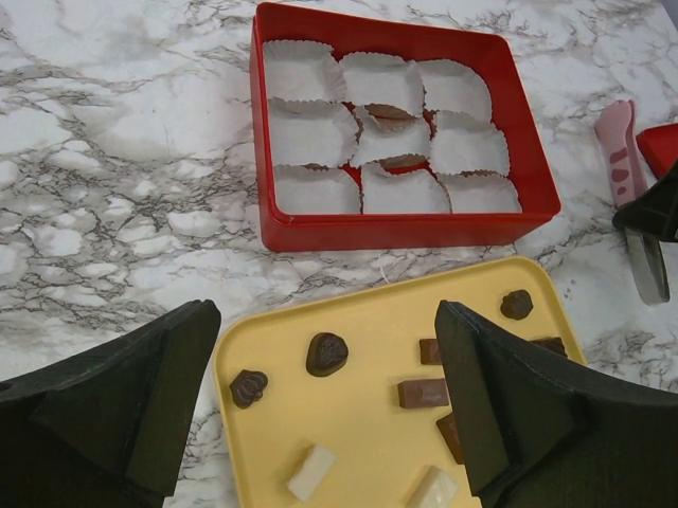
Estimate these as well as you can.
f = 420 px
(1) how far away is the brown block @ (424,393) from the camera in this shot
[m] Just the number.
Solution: 0.312
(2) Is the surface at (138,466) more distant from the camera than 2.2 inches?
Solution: Yes.
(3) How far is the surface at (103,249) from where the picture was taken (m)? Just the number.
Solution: 0.303
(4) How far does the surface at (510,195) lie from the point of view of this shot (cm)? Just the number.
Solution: 40.4
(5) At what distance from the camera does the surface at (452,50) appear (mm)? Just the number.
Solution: 418
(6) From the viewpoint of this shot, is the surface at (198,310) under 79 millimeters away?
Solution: No.
